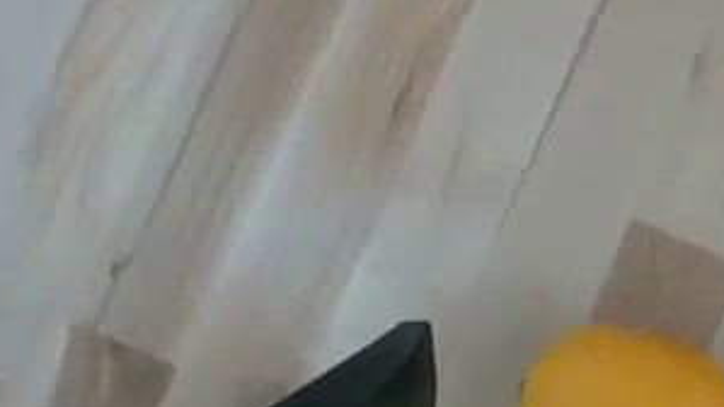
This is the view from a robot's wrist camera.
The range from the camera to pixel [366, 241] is 29.7 cm.
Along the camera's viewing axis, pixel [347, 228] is 29.8 cm out.
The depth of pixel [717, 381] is 23.3 cm.
